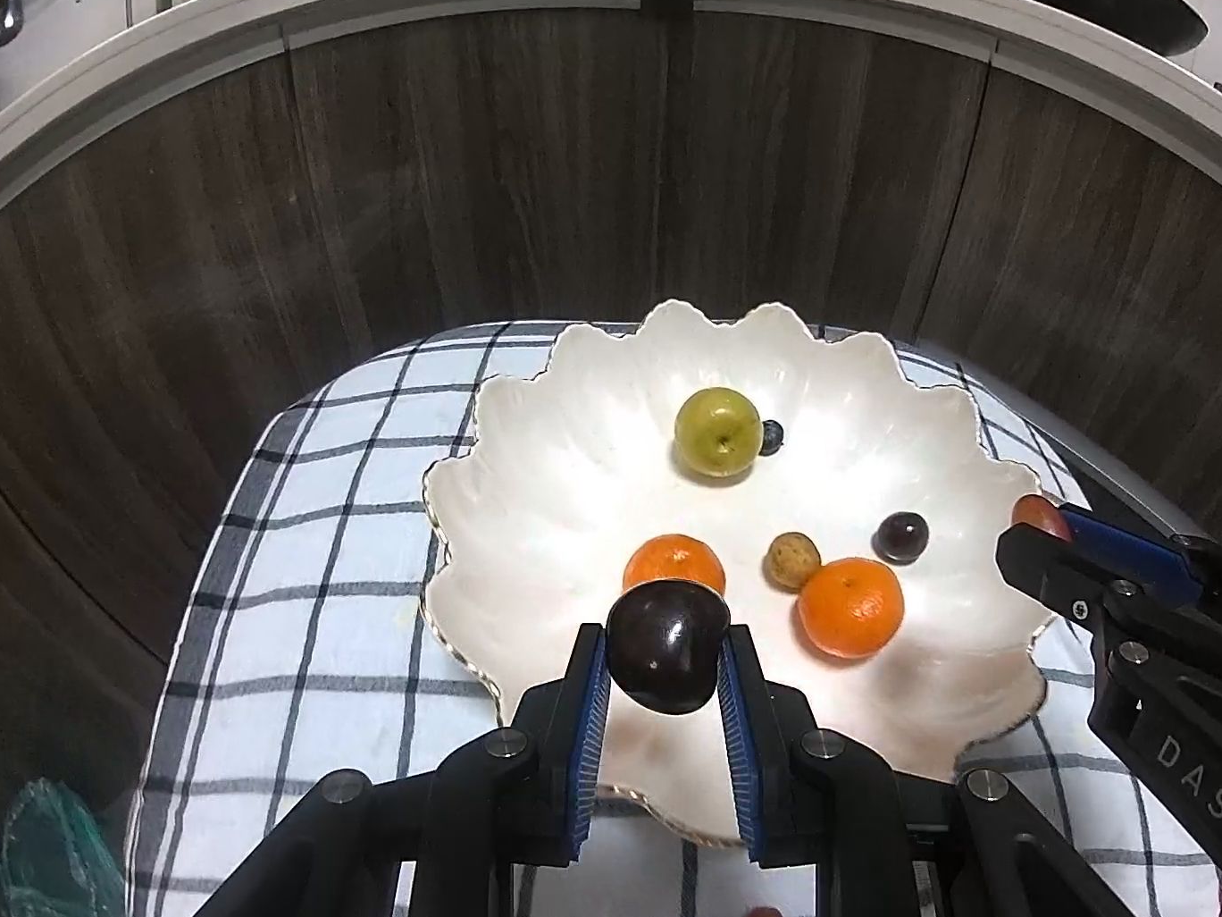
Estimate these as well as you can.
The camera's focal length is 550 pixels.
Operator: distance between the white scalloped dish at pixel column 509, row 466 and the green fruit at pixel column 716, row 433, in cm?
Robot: 10.6 cm.
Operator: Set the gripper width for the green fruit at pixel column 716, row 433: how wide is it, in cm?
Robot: 4.8 cm.
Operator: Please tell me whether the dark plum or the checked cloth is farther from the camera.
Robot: The checked cloth.
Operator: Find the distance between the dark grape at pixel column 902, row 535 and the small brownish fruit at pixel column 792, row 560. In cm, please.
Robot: 6.5 cm.
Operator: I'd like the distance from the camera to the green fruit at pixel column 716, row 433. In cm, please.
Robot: 28.0 cm.
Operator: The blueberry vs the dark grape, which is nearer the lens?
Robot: The dark grape.
